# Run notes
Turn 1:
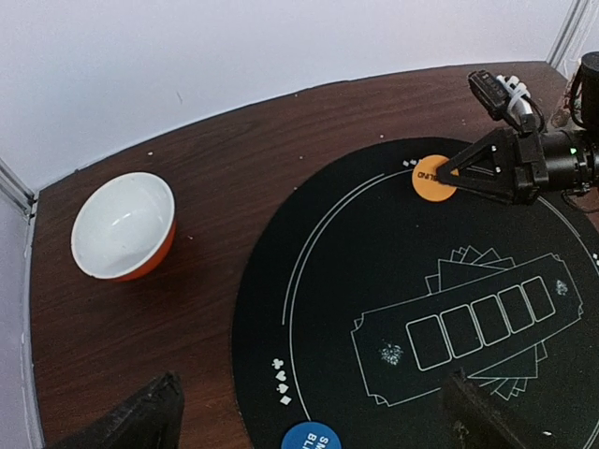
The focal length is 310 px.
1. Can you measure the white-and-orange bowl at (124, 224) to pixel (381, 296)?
About 27.3cm apart.
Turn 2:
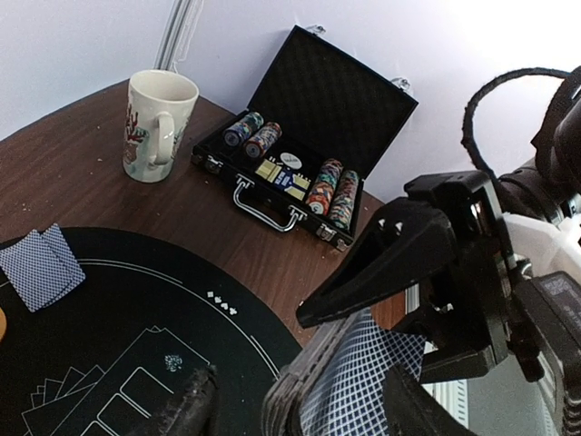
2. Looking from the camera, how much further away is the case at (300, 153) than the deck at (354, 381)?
50.8cm more distance.
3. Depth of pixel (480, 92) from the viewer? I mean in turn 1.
Depth: 27.5cm.
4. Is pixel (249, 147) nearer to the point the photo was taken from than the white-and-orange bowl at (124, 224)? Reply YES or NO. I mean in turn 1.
NO
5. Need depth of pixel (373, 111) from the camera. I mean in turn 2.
Roughly 58.4cm.
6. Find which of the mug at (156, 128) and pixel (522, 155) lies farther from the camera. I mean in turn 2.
Pixel (522, 155), by depth.
